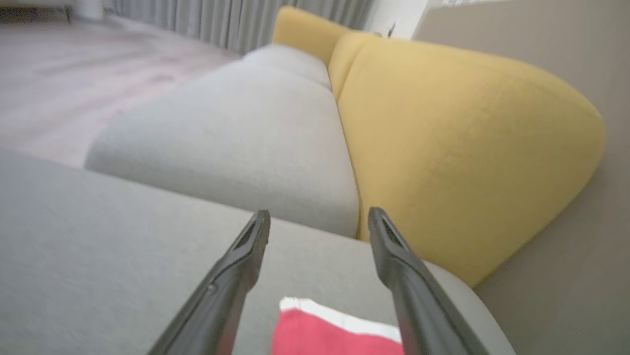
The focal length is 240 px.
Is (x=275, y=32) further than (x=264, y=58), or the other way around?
(x=275, y=32)

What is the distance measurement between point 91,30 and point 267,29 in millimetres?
1770

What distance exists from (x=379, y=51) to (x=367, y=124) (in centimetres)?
38.4

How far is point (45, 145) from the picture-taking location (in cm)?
82.3

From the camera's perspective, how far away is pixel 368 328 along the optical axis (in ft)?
0.718

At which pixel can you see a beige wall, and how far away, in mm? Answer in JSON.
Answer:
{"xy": [565, 295], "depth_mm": 411}

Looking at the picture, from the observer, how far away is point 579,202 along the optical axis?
1.396ft

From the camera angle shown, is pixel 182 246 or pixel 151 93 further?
pixel 151 93

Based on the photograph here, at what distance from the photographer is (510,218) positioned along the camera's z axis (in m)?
0.428

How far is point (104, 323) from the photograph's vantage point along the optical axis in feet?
0.591

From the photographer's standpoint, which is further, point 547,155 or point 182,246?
point 547,155

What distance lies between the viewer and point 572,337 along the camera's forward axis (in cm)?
38.6

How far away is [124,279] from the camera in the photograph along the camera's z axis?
0.212m

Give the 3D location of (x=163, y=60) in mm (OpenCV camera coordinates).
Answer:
(-1226, -1101, 1917)

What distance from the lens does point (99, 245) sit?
0.752 feet

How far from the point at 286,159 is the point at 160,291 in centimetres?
36.7

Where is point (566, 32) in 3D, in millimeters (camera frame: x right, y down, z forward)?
(588, -386, 528)

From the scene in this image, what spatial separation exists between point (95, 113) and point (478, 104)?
145.6 cm
